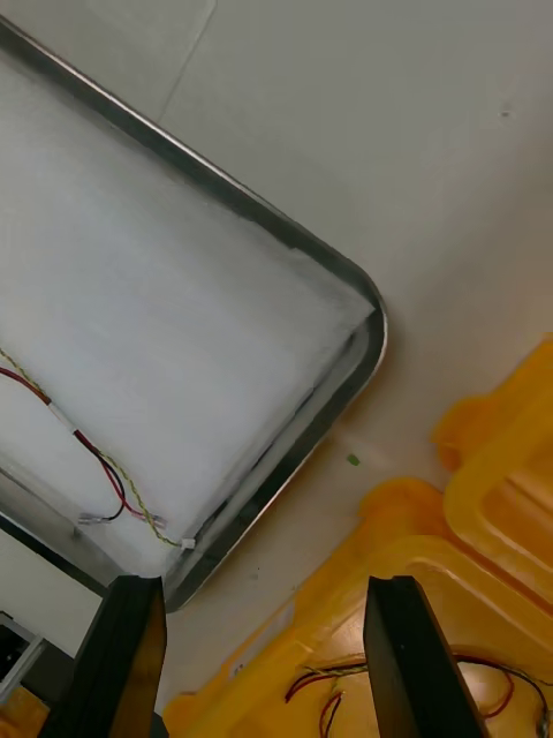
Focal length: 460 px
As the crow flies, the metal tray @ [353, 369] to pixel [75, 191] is 17.6 cm.
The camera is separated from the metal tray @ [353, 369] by 21.6 cm.
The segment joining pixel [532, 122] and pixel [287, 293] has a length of 13.6 cm.
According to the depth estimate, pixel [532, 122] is 20.3 cm from the camera.
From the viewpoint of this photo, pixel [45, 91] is 23.2 cm away.
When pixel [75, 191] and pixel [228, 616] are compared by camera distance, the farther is pixel [228, 616].
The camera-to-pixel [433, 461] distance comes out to 25.9 cm.
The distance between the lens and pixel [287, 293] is 24.0 cm.
